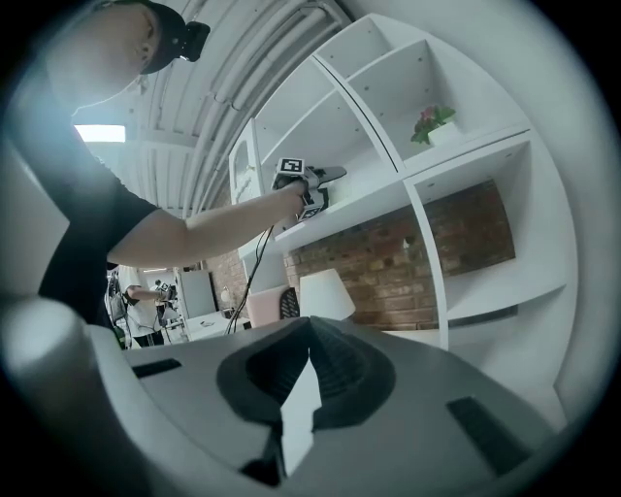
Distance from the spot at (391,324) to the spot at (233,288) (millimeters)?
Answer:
Around 1690 mm, point to point.
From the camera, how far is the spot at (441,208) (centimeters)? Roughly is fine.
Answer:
Its depth is about 39 cm.
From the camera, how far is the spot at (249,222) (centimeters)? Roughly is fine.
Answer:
29 cm or so.
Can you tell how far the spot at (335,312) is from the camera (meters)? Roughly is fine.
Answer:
Looks like 0.45 m.
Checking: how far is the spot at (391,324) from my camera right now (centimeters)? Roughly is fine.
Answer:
Somewhere near 52 cm.
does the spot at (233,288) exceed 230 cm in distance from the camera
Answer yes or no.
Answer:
no
